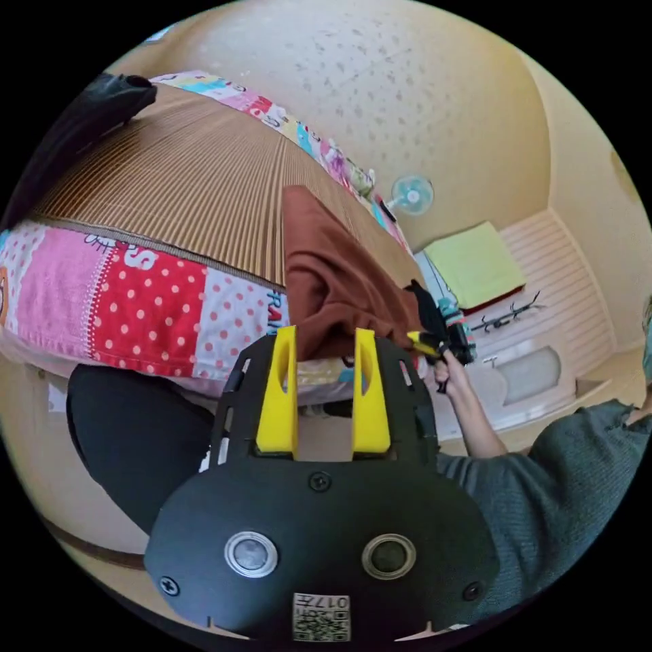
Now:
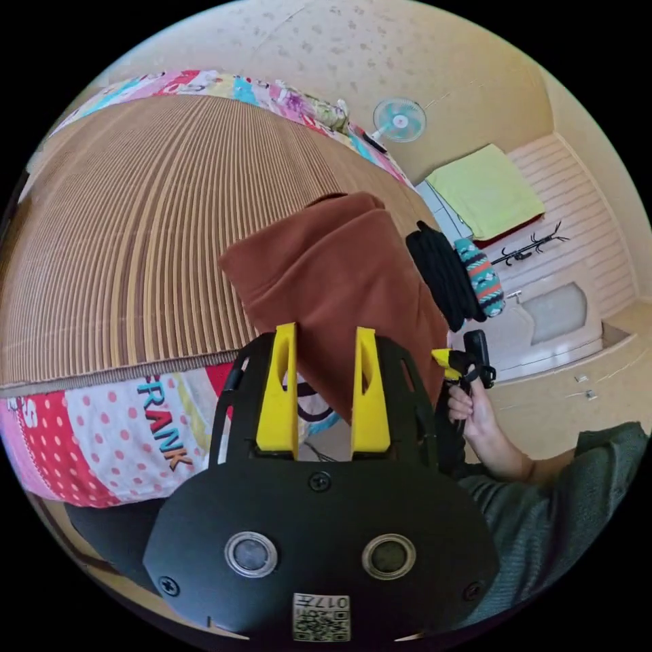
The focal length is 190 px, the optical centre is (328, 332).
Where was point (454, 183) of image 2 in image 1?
[447, 255]
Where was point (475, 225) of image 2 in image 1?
[460, 295]
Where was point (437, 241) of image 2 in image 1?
[423, 296]
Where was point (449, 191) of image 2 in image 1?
[442, 263]
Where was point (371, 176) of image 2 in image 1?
[383, 240]
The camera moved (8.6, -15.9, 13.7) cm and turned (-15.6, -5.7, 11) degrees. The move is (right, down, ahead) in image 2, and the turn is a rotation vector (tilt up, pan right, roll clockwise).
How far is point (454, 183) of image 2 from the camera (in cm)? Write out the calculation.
Same point in image 1: (447, 255)
Lens distortion: too large to triangulate
Estimated depth: about 150.5 cm
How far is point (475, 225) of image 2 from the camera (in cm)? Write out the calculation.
Same point in image 1: (460, 295)
Lens distortion: too large to triangulate
Estimated depth: about 151.3 cm
